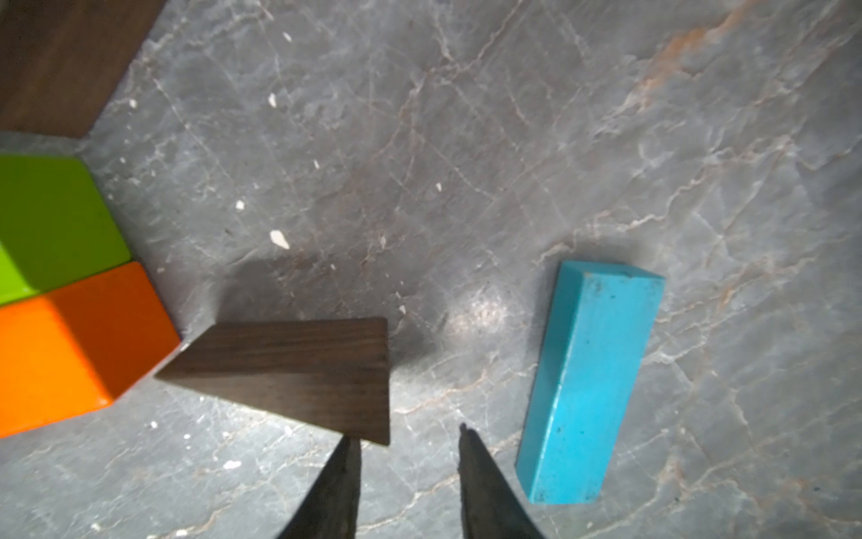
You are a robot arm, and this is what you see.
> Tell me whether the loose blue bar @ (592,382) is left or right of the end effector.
Right.
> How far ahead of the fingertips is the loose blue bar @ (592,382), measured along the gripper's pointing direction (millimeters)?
17 millimeters.
